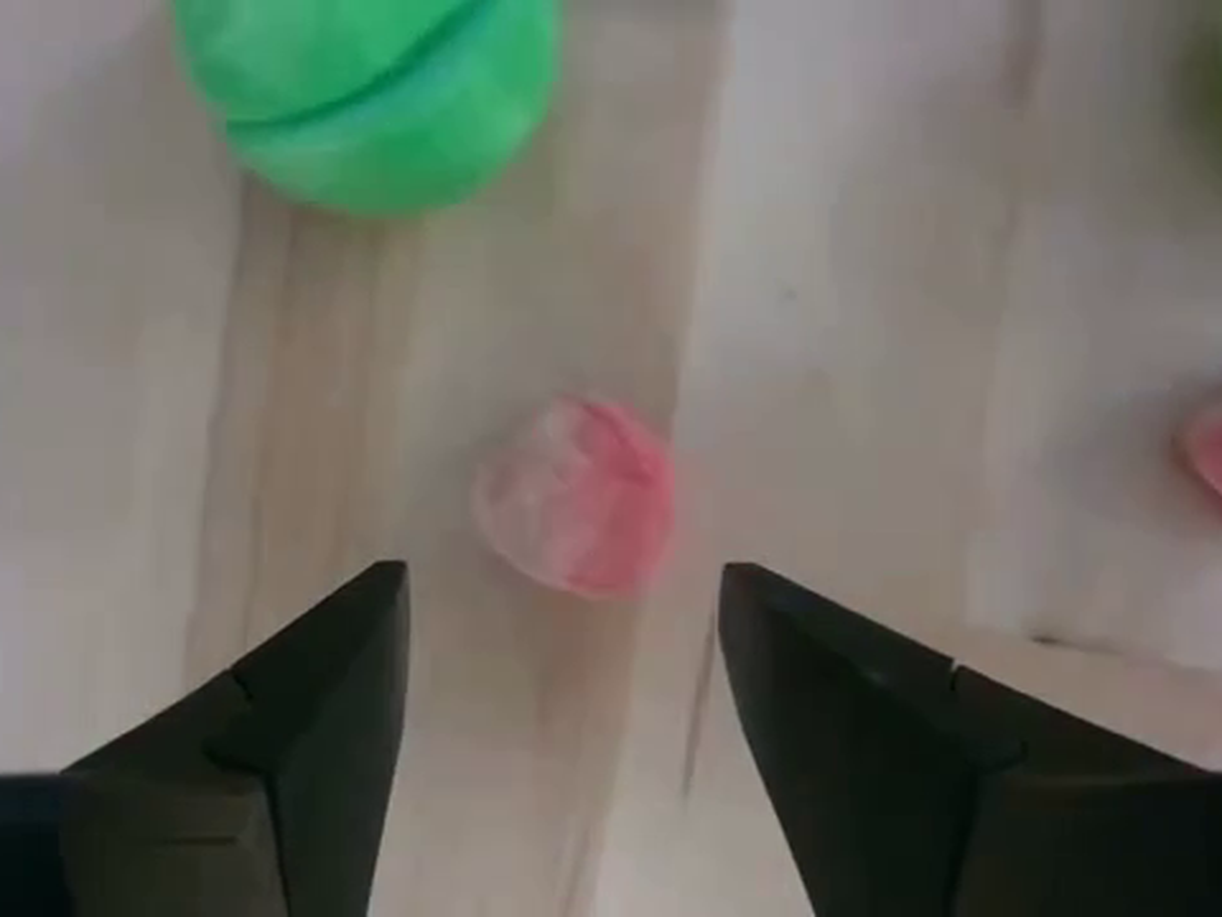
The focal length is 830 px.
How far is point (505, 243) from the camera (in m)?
0.134
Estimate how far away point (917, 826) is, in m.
0.067
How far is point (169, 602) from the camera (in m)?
0.140
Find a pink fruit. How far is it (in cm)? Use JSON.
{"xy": [571, 492], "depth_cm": 12.7}
